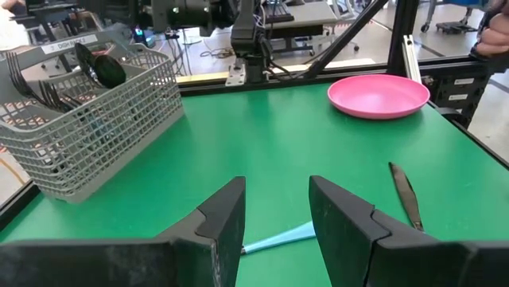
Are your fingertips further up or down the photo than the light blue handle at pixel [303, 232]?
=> up
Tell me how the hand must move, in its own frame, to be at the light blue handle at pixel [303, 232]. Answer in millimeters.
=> 45 mm right, 145 mm down and 156 mm forward
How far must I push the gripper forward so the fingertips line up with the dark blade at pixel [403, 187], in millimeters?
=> 204 mm
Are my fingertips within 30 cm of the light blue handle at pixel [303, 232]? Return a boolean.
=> true
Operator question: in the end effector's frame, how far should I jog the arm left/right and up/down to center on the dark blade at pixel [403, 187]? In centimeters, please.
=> 18.4 cm right and 11.2 cm down
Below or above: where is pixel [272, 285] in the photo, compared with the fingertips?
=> below
